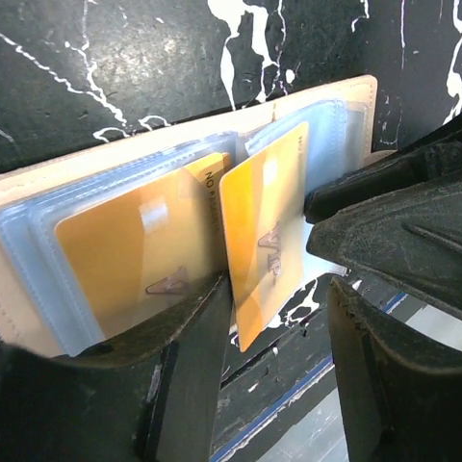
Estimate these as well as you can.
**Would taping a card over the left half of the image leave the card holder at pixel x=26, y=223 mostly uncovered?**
no

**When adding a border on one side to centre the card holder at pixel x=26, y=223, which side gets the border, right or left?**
left

